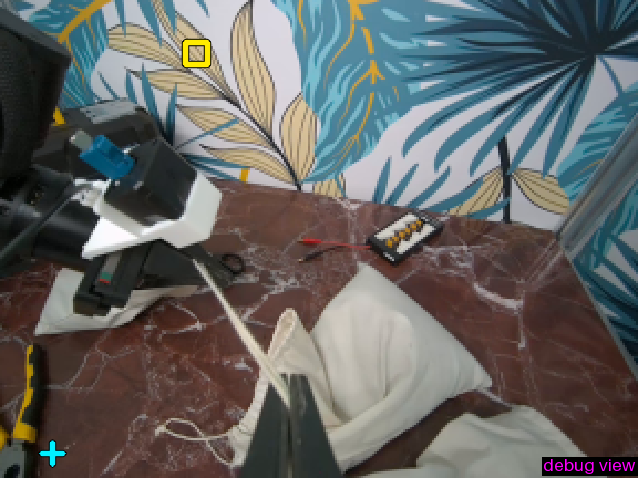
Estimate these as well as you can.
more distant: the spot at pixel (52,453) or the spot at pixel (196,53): the spot at pixel (196,53)
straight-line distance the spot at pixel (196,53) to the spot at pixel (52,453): 25.0 inches
